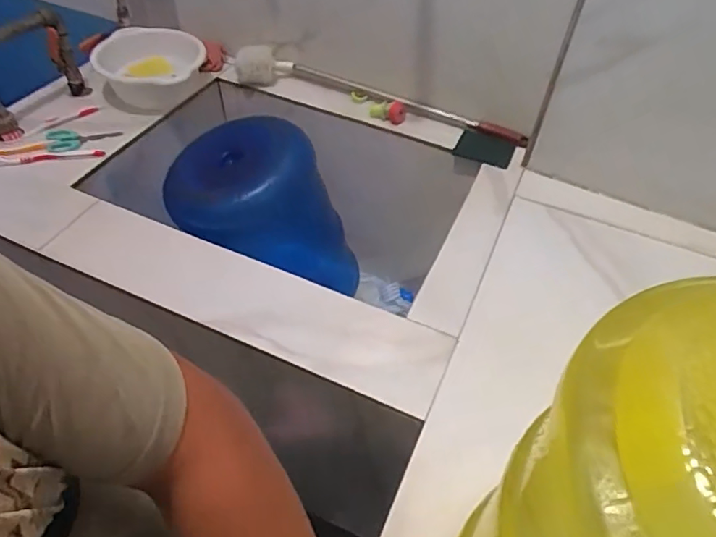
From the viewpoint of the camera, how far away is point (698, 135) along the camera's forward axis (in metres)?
0.811

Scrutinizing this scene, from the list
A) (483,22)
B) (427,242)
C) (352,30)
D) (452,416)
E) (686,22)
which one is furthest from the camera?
(427,242)

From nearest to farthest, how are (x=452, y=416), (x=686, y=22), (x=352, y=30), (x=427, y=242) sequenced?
(x=452, y=416) < (x=686, y=22) < (x=352, y=30) < (x=427, y=242)

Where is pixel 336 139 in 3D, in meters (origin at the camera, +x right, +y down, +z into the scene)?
(-0.043, -0.257, 1.055)

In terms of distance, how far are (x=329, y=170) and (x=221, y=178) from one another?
316 mm

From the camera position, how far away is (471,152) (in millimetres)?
984

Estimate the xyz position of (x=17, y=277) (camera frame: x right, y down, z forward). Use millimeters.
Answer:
(-178, 5, 277)

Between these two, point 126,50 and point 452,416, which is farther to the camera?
point 126,50

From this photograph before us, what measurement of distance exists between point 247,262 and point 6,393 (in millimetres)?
525

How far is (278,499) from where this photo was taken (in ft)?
1.125

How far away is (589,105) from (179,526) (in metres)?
0.811

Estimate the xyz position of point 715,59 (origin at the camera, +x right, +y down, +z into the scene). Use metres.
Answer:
(0.498, -0.291, 0.741)

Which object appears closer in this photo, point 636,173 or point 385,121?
point 636,173

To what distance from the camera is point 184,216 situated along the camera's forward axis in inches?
32.49

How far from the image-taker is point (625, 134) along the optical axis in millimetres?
854

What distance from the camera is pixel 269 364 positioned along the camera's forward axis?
680mm

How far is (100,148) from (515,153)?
73.5 cm

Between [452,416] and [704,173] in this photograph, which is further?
[704,173]

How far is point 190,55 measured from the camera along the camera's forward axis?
1035 mm

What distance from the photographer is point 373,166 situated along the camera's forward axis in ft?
3.523

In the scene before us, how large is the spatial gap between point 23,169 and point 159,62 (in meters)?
0.316

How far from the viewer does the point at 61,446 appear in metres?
0.285

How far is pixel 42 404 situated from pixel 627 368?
11.74 inches
